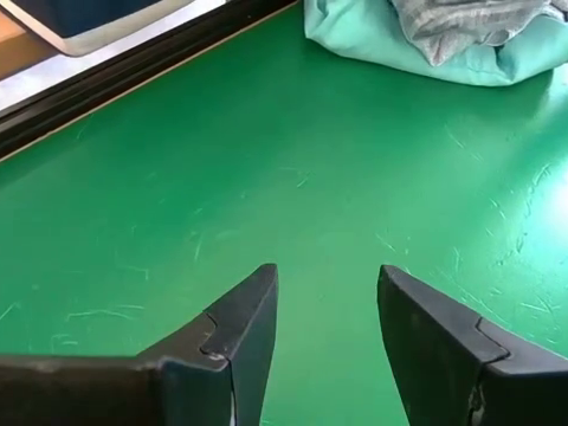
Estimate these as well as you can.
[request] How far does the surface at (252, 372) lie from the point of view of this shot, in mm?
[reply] 74
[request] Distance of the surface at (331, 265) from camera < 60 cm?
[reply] yes
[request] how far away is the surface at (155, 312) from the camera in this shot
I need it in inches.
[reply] 9.0
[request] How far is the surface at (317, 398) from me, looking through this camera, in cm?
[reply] 21.3
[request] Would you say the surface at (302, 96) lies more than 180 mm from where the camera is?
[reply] yes
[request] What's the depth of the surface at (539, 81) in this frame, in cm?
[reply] 39.6
